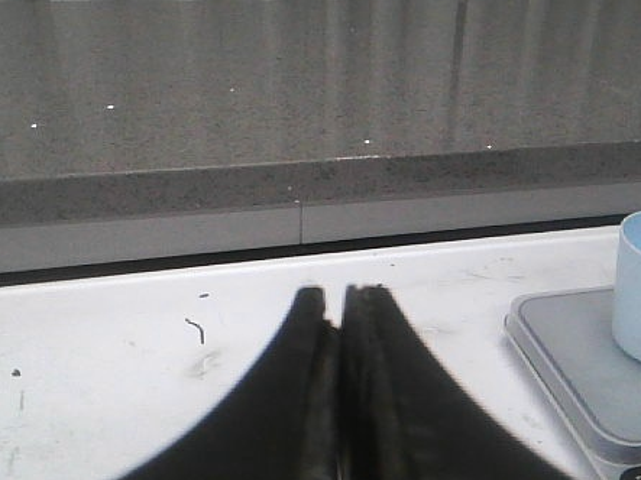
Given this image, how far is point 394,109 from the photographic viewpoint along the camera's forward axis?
2.322ft

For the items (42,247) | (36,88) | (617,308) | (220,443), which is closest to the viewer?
(220,443)

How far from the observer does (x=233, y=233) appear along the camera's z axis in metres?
0.626

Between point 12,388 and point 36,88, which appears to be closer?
point 12,388

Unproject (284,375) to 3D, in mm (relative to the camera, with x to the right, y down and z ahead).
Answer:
(-5, 17, 92)

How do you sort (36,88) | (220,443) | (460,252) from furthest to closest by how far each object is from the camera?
(36,88)
(460,252)
(220,443)

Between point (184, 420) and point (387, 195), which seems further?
point (387, 195)

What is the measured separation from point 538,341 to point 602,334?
0.152 ft

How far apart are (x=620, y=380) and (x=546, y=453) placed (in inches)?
2.58

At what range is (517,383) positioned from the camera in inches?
19.97

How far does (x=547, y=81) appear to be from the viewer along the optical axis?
0.792 m

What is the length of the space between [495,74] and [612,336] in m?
0.409

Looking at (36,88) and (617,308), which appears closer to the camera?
(617,308)

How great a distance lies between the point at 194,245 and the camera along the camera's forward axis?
62.7 cm

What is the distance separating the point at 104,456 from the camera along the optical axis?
453 mm

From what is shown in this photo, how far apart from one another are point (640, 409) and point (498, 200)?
0.267 m

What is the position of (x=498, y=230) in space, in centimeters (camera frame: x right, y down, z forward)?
(17.2, -0.9, 68.2)

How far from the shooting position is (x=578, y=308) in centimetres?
52.1

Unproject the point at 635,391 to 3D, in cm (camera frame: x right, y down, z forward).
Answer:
(19.7, 9.4, 44.9)

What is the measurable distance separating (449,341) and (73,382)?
0.271 meters

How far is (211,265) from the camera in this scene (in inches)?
25.00

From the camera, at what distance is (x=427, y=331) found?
557 mm

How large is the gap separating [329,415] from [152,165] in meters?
0.528
